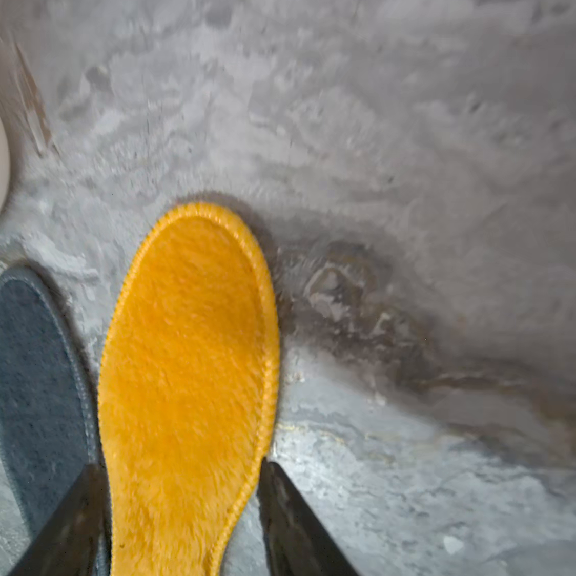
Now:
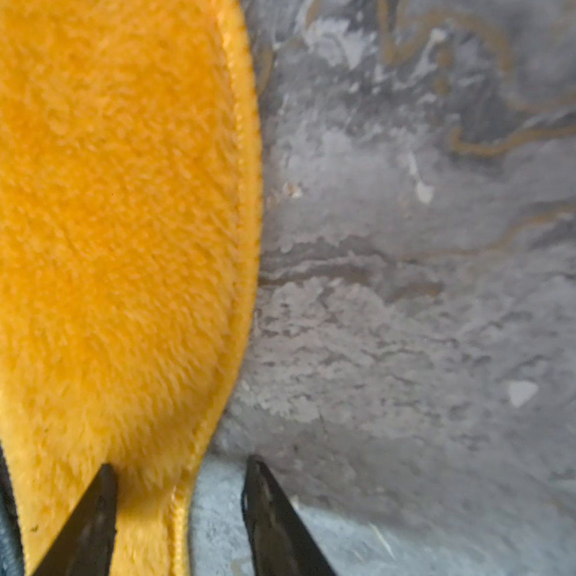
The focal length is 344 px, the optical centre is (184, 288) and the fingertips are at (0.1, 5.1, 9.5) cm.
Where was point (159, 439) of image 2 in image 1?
[205, 510]
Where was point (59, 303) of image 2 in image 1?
[157, 412]
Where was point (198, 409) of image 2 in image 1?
[231, 497]
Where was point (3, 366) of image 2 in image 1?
[120, 440]
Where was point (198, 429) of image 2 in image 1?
[231, 510]
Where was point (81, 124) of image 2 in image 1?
[181, 323]
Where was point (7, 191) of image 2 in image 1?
[137, 346]
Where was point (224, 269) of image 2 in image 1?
[251, 420]
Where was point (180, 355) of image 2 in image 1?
[222, 462]
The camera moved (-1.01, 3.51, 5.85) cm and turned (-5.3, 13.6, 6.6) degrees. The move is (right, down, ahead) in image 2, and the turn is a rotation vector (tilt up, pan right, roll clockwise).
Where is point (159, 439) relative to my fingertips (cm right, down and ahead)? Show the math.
Same point in image 1: (205, 510)
Lens distortion: small, but non-square pixels can throw off triangulation
Estimated depth: about 9.0 cm
Right of the camera: about -0.6 cm
Down from the camera: about 3.7 cm
Offset = (right, down, depth) - fingertips = (-0.6, 3.7, 9.0) - (0.1, 5.1, 9.5) = (-0.7, -1.4, -0.5) cm
Between the fingers? maybe
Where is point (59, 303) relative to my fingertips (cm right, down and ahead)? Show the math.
Same point in image 1: (157, 412)
Lens distortion: small, but non-square pixels can throw off triangulation
Estimated depth: about 8.7 cm
Right of the camera = (x - centre x) * depth / focal length = (59 - 184) * 8.7 / 344 = -3.2 cm
Down from the camera = (y - centre y) * depth / focal length = (303 - 288) * 8.7 / 344 = 0.4 cm
Offset = (right, down, depth) - fingertips = (-3.2, 0.4, 8.7) - (0.1, 5.1, 9.5) = (-3.3, -4.7, -0.8) cm
Between the fingers? no
